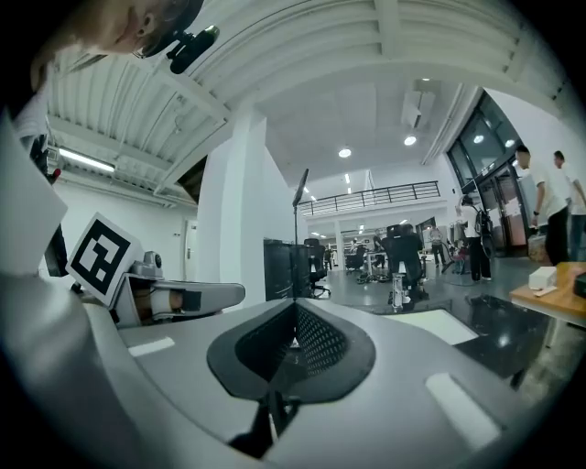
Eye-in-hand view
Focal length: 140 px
**Checking: how far is the point at (x=318, y=145) from my camera right now (m)?**
5.24 m

**What's nearer the camera in this picture, the point at (x=289, y=139) or the point at (x=355, y=202)?**
the point at (x=289, y=139)

**Camera distance of the point at (x=347, y=118) (m)?**
3.87 m

**Judging from the image, how far is the point at (x=318, y=145) from the point at (x=326, y=155) (m)?**
0.69 m

